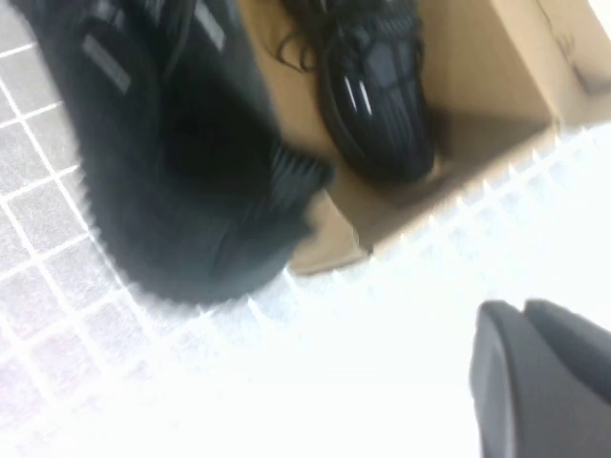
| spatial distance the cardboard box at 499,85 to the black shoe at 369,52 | 10.5 cm |
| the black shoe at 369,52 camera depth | 45.2 cm |
